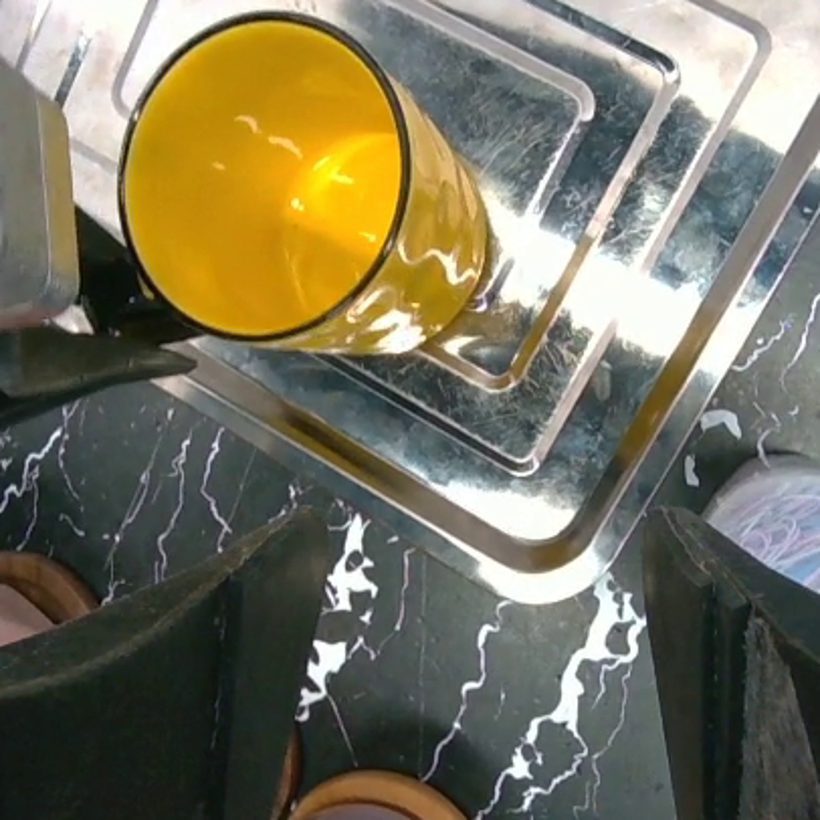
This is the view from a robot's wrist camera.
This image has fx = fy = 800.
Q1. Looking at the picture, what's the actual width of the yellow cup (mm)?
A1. 113

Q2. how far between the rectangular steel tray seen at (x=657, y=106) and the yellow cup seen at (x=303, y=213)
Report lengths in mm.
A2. 132

